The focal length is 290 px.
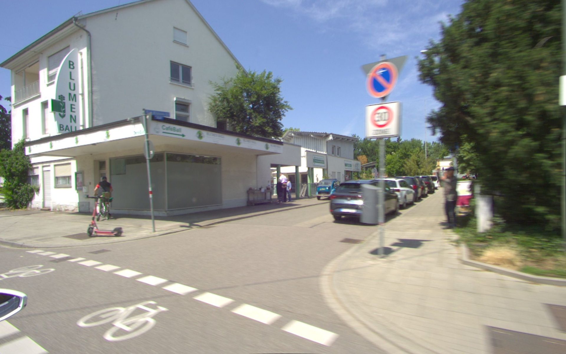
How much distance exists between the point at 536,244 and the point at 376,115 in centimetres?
343

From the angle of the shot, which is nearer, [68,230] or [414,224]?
[414,224]

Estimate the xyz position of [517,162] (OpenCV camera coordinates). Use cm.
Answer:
(412, -35, 509)

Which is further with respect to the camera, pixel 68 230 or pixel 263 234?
pixel 68 230

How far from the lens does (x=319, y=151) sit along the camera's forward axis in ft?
107

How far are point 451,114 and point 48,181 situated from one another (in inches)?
886

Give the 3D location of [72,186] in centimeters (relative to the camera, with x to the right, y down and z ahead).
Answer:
(-1214, 22, 1670)

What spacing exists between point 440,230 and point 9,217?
782 inches

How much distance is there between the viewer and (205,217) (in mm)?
12106

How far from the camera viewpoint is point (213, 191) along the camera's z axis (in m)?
15.0

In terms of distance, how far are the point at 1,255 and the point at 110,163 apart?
8.74 metres

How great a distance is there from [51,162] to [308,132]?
75.1 feet

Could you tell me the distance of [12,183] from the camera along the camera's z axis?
2014 centimetres

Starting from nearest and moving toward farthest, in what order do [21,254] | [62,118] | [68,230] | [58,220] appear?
[21,254] → [68,230] → [58,220] → [62,118]

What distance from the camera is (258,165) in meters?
18.3

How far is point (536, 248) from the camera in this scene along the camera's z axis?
15.9ft

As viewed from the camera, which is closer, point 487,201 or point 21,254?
point 487,201

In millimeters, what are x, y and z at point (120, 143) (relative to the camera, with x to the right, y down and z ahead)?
(-6759, -1553, 11972)

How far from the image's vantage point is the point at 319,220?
35.5 feet

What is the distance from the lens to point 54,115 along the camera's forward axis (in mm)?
17936

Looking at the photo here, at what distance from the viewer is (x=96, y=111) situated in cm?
1596

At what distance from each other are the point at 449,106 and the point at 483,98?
1.12 metres

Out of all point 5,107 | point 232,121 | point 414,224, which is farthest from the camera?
point 5,107
